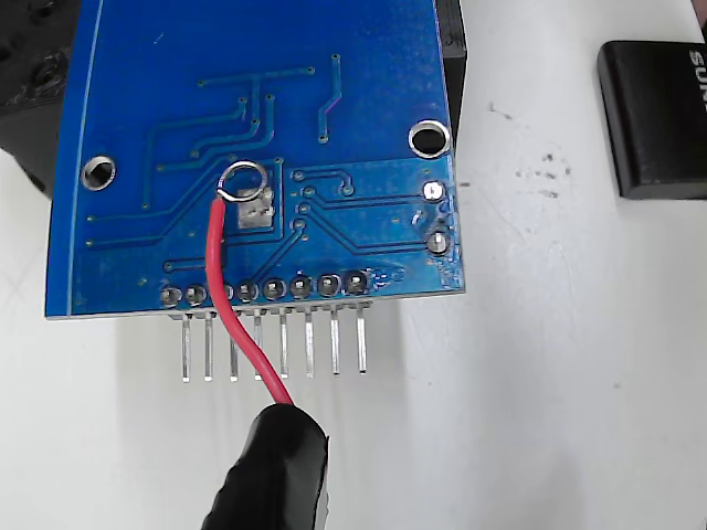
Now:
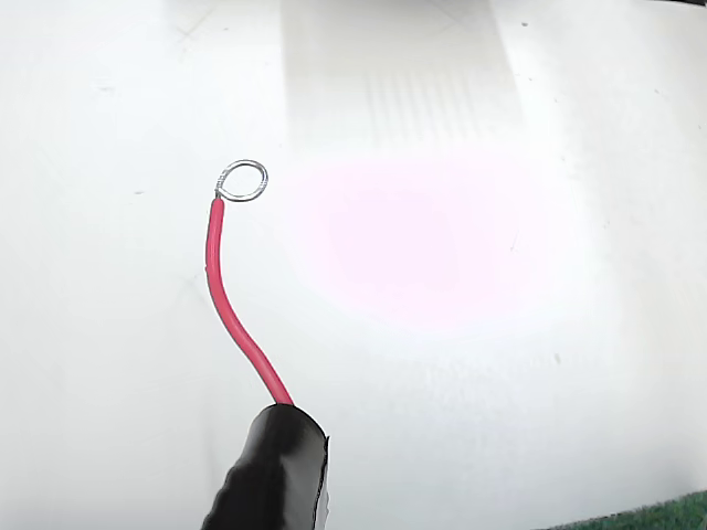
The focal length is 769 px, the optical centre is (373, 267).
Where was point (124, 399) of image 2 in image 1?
out of view
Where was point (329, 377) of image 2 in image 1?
out of view
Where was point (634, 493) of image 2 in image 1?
out of view
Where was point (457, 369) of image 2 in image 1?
out of view
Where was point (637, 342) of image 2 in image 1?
out of view
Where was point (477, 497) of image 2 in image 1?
out of view
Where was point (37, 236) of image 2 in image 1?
out of view
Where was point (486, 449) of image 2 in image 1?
out of view
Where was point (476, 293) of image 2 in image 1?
out of view
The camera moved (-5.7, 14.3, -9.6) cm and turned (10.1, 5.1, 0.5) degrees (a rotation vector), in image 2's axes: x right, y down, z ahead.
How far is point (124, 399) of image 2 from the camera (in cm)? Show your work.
Same point in image 1: out of view, so can't triangulate
Depth by eye ≈ 29.9 cm
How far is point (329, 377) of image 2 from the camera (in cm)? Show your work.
Same point in image 1: out of view, so can't triangulate
Depth by eye ≈ 31.3 cm
